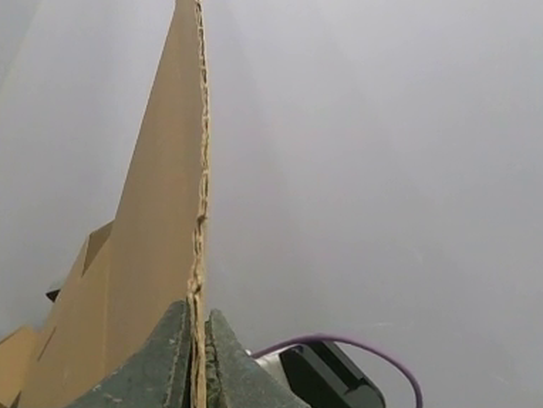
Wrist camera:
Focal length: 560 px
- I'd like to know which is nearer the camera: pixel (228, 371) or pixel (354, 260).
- Pixel (228, 371).
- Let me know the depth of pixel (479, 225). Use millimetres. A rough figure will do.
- 785 mm.
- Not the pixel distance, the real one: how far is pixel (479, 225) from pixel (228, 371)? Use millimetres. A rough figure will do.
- 748 mm.
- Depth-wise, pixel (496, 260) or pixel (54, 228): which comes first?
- Pixel (496, 260).
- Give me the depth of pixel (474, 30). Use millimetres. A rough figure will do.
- 744 mm.
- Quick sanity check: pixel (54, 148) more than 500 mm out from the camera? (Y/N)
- Y.
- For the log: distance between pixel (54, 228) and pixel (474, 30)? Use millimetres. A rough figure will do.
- 695 mm.
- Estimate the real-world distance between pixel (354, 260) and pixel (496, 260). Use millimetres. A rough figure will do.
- 188 mm.
